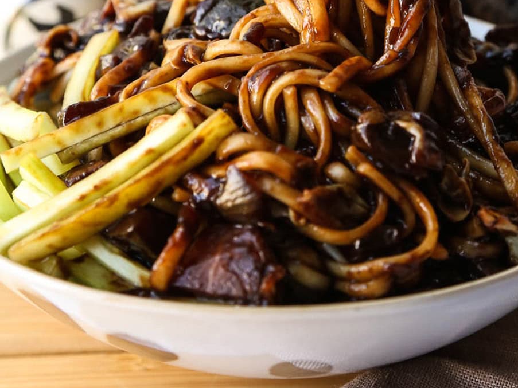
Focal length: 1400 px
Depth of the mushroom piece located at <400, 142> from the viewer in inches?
16.2 in
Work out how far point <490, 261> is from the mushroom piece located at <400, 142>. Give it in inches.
1.8 in
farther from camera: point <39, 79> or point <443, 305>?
point <39, 79>
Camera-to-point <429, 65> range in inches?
17.4 in
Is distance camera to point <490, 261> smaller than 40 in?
yes
